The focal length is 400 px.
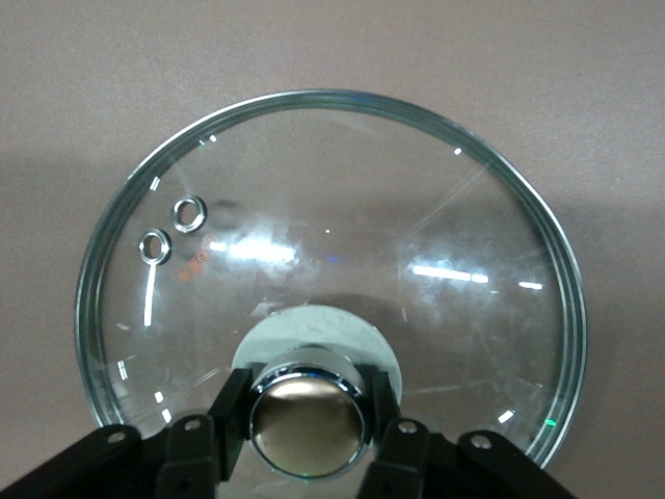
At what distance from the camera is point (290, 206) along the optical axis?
0.19 m

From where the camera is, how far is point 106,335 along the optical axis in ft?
0.66

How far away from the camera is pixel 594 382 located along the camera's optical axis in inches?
7.82

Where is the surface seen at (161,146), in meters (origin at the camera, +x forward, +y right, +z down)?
(0.184, -0.080, -0.050)

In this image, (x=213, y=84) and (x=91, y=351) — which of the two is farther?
(x=91, y=351)

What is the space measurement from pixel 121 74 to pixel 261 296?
4.72 inches

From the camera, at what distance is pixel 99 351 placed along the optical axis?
0.20 meters

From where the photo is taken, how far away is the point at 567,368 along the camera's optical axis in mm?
193

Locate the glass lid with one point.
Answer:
[333, 240]

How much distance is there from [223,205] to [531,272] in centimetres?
14.8

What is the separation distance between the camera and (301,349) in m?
0.15

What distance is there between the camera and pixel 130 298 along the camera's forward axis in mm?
198

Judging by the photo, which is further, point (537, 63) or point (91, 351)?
point (91, 351)

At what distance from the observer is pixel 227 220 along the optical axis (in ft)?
0.62

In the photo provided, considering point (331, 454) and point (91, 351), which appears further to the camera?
point (91, 351)

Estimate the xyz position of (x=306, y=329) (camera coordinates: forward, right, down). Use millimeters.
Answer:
(157, -12, 29)

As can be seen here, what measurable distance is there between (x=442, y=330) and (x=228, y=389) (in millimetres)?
104

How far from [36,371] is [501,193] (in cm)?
25.2
